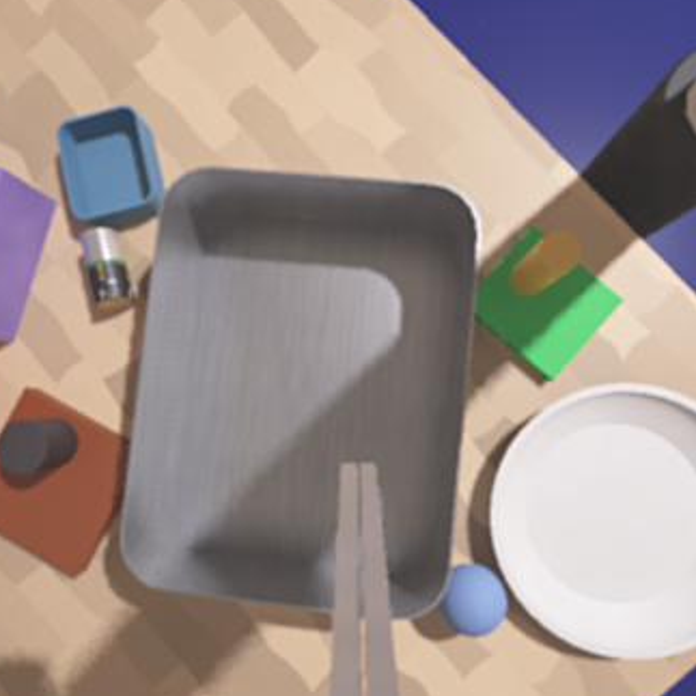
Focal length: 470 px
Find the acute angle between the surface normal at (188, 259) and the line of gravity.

90°

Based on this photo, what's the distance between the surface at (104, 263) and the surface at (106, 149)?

3.8 inches

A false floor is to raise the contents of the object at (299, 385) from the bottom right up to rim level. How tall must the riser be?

2.6 inches

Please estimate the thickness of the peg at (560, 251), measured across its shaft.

0.9 inches

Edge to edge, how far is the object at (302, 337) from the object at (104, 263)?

1.6 inches

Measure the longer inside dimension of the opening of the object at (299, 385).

9.5 inches

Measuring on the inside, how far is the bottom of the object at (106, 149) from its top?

0.8 inches

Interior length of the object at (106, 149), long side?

2.7 inches

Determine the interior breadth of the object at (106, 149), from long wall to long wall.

2.2 inches

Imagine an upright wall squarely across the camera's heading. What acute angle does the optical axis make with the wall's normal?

82°

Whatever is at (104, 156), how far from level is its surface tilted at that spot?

0°

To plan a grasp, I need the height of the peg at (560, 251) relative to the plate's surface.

2.3 inches

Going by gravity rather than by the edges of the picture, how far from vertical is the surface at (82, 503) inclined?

90°

